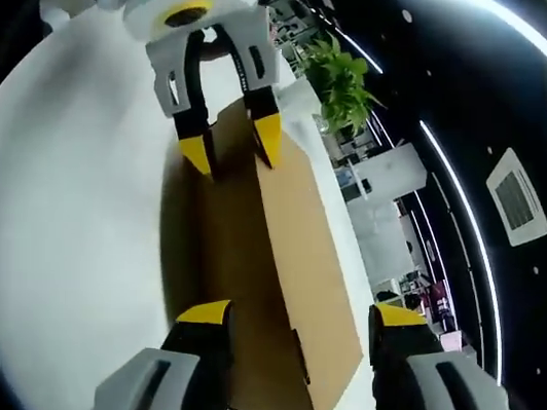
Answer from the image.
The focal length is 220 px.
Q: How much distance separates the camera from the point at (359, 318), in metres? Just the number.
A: 0.571
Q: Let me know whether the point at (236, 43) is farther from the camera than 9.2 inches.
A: no
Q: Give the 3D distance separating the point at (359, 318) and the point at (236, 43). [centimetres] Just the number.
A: 71.3
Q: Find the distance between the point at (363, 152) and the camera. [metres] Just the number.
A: 4.997
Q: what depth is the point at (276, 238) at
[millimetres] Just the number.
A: 142
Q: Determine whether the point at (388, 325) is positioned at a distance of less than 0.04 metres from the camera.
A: no
